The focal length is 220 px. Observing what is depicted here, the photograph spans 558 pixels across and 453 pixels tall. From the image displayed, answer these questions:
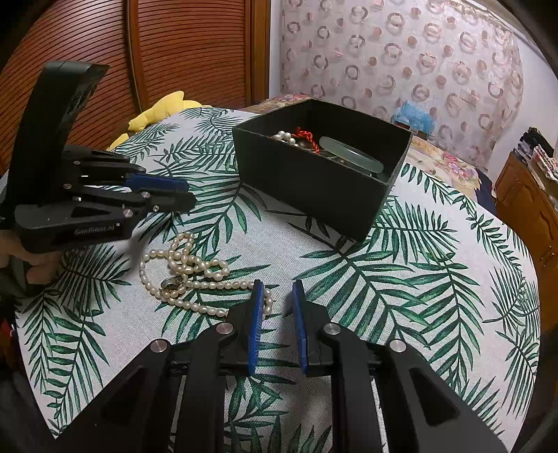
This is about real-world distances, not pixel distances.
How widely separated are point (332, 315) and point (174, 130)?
0.356m

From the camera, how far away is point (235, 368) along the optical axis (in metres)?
0.065

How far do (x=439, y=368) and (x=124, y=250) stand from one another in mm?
254

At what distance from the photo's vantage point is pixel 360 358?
0.204ft

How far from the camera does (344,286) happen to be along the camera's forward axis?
0.133 meters

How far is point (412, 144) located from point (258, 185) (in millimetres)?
1158

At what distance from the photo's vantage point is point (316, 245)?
15.4 centimetres

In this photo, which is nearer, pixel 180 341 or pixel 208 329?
pixel 208 329

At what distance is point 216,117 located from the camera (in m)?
0.328

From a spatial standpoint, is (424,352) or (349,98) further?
(349,98)

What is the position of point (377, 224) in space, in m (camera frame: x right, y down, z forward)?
(0.084, -0.009, 0.167)

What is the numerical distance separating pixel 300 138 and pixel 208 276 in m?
0.160

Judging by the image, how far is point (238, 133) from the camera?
0.157 m

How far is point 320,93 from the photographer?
1.745 m

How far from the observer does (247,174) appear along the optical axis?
7.35 inches

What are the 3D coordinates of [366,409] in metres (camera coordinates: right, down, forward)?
(0.025, 0.049, 0.041)

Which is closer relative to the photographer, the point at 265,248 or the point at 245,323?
the point at 245,323

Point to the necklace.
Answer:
[188, 275]
